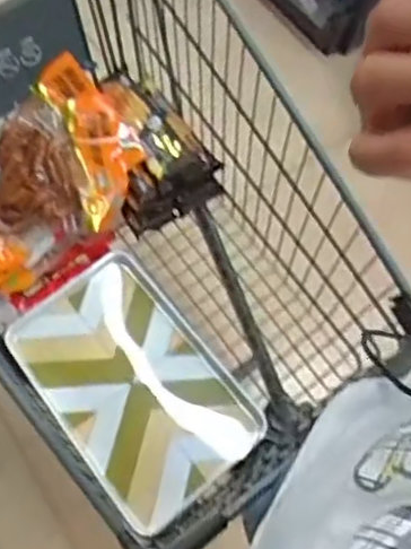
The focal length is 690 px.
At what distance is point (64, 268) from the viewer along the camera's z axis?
0.974 meters

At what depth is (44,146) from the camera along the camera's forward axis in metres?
0.903

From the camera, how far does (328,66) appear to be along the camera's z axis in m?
1.701

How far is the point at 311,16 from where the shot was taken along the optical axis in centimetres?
166.0

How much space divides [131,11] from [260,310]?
18.16 inches

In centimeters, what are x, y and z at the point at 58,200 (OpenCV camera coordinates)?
(-19.3, -9.8, 89.1)

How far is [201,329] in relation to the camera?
0.959 metres

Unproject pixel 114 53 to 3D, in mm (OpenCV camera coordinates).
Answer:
(-133, -325, 976)

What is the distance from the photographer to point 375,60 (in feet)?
0.735

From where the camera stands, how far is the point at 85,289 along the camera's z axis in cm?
93.9

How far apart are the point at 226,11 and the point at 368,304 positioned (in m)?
0.368

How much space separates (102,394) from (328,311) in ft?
1.008

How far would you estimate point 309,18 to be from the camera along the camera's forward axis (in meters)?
1.664

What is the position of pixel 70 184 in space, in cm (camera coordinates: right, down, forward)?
(-17.5, -11.7, 87.9)

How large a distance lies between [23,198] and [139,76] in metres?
0.282

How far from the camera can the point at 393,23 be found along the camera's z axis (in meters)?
0.217
